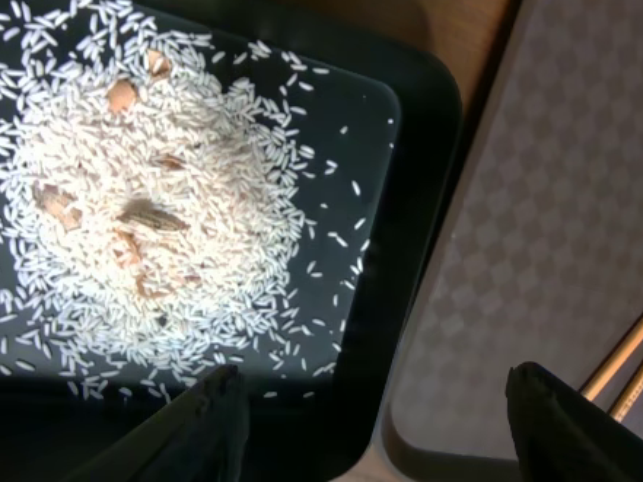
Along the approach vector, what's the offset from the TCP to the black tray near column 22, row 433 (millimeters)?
I'd say 58 millimetres.

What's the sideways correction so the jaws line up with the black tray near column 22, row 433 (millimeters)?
139 millimetres left, roughly.

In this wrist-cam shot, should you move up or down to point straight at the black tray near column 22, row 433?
Shift down, then it points at the black tray near column 22, row 433.

